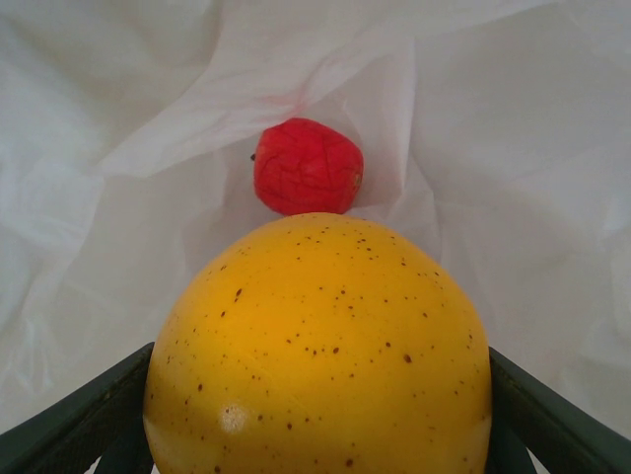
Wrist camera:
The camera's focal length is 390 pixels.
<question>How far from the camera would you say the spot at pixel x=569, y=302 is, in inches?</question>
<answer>about 8.0 inches</answer>
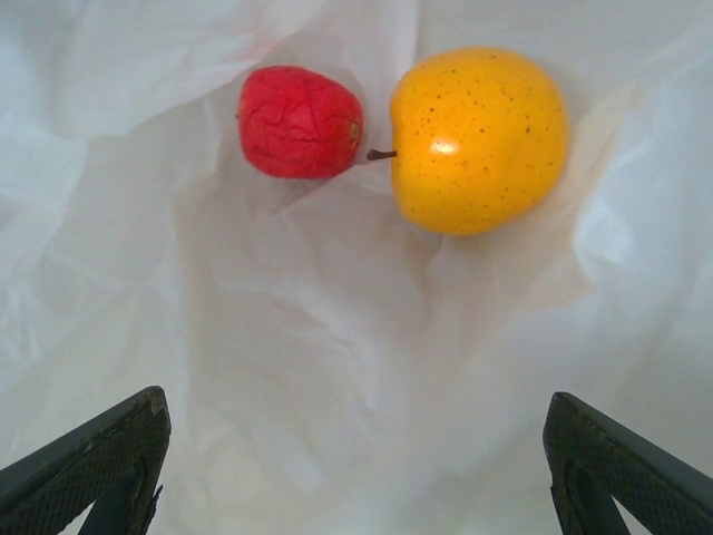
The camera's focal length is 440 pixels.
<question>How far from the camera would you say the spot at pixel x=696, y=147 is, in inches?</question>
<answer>about 7.7 inches</answer>
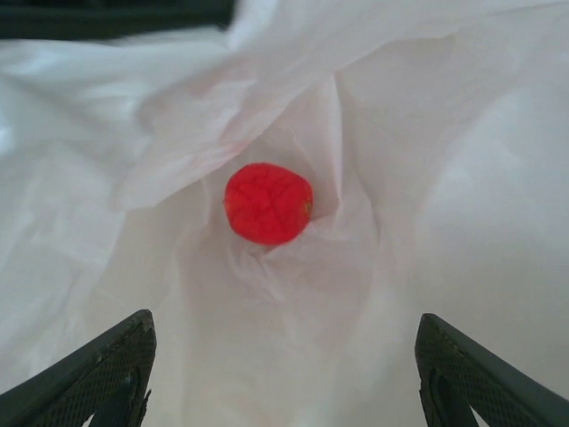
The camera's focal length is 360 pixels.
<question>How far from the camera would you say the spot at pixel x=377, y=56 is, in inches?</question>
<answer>about 12.9 inches</answer>
